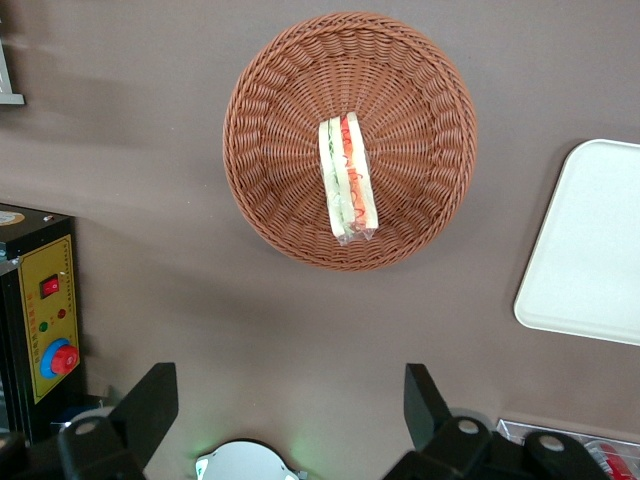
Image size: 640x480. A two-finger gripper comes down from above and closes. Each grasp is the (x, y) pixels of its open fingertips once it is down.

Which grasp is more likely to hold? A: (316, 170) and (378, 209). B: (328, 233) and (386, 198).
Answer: B

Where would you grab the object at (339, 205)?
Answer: [[312, 194], [384, 186]]

